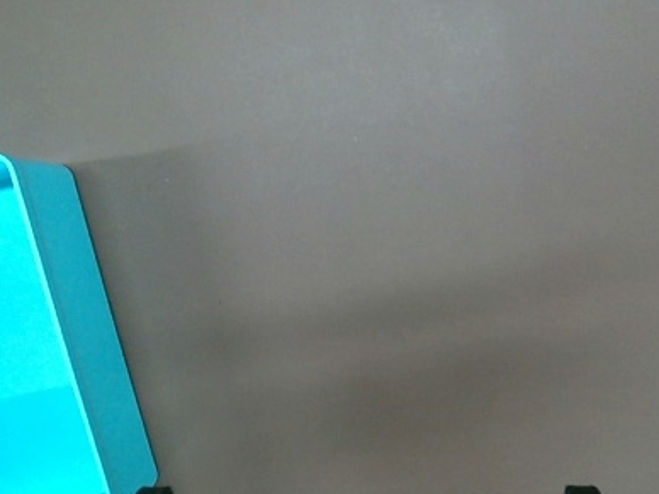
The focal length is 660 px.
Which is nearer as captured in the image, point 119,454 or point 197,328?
point 119,454

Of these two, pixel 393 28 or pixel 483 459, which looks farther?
pixel 483 459

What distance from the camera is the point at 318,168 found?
0.569m

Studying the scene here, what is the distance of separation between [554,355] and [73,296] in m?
0.407

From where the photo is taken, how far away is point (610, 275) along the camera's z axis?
0.555 metres

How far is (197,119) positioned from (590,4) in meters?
0.342

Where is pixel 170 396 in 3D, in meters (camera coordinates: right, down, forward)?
(-0.142, 0.136, 0.618)

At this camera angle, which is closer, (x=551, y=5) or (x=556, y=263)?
(x=551, y=5)

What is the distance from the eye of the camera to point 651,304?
555mm

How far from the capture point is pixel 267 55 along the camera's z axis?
0.558 metres

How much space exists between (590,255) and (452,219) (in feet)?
0.412

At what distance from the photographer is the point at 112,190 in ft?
1.941

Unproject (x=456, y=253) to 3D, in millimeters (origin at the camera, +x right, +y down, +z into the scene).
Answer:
(111, 6, 568)

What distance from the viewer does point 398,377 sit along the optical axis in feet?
1.941

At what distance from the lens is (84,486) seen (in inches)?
25.27

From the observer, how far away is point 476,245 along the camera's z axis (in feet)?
1.852

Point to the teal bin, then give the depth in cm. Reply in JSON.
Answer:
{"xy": [82, 328], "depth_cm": 54.8}

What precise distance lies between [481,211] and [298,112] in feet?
0.581
